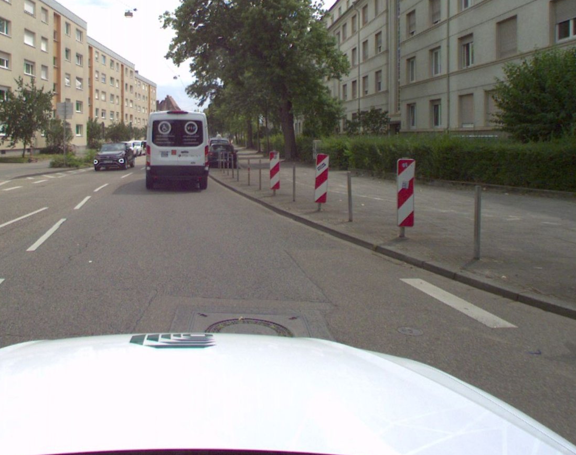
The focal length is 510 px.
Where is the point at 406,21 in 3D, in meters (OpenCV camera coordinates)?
(7.83, -13.81, 35.69)

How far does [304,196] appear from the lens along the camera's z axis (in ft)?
45.1

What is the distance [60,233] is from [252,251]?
3265 mm

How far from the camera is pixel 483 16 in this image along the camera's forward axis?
2615 centimetres

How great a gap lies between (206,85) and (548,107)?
61531 mm

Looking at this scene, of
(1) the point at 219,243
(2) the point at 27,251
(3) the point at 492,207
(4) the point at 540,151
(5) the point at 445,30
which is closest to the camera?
(2) the point at 27,251

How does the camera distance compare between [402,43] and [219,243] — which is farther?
[402,43]

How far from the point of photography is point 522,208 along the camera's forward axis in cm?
1171

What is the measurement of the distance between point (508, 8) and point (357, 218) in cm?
1818

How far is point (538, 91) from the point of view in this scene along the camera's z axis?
15.2 m

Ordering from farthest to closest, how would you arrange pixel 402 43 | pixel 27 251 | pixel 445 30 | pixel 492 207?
1. pixel 402 43
2. pixel 445 30
3. pixel 492 207
4. pixel 27 251

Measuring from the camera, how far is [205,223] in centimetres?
944

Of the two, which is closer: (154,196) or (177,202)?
(177,202)

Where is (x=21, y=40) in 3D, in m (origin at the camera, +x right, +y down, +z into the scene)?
(-22.93, -15.73, 38.69)

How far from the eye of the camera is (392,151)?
19.0 meters

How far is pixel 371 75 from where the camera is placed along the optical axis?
143ft

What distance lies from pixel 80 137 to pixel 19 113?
22556 mm

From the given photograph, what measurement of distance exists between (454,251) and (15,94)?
41260mm

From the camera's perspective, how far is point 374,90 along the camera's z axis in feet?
141

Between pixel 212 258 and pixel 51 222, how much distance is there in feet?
13.4

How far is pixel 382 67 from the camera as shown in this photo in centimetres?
4100

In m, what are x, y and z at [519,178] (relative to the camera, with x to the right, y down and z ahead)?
(5.58, -1.31, 14.52)

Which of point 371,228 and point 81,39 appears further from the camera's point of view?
point 81,39
